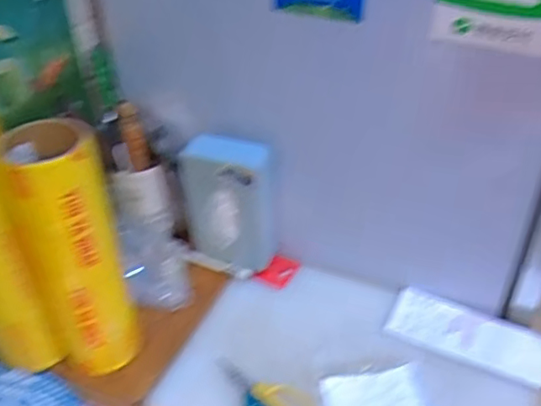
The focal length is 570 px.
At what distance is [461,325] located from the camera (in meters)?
0.807

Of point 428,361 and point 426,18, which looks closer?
point 426,18

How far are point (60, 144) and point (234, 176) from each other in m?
0.250

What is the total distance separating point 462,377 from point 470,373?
1.4cm

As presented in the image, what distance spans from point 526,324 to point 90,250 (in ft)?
2.053

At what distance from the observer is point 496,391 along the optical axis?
73.0cm

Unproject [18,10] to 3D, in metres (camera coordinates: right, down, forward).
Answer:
(-0.298, -0.228, 0.689)

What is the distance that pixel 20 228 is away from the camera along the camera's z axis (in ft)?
2.003

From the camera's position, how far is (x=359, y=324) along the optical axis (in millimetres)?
813

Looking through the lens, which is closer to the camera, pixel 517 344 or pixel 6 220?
pixel 6 220

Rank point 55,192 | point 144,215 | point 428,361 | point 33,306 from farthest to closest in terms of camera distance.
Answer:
point 144,215, point 428,361, point 33,306, point 55,192

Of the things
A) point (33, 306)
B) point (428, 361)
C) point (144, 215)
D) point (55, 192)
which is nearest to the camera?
point (55, 192)

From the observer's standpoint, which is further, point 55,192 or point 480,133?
point 480,133

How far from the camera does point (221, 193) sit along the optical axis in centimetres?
80.0

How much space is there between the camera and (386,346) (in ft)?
2.570

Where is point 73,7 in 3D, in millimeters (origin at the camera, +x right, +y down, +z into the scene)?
(-264, -262, 776)

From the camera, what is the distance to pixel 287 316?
0.825 meters

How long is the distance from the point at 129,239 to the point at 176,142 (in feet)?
0.502

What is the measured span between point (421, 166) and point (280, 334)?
318 mm

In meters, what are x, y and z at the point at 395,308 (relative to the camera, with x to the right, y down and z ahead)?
(0.182, 0.155, 0.831)

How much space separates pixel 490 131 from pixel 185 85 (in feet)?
2.002

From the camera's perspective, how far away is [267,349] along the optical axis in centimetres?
78.2

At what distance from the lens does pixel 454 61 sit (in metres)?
0.652
